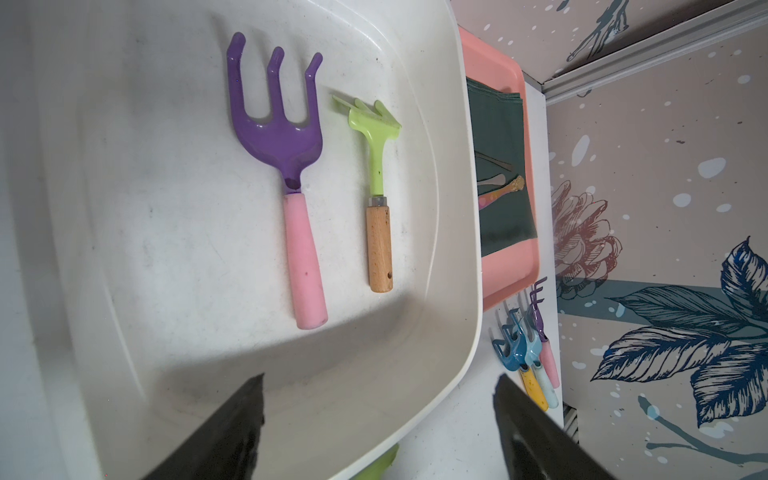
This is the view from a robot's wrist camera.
Q1. Would a sideways shift to the camera's left take the gripper toward or away from the pink handle near (x=310, y=311)?
A1. toward

Q2. If a wipe transition reveals the image starting from the left edge, is the gripper revealed after or before the pink handle near (x=310, y=311)?
A2. after

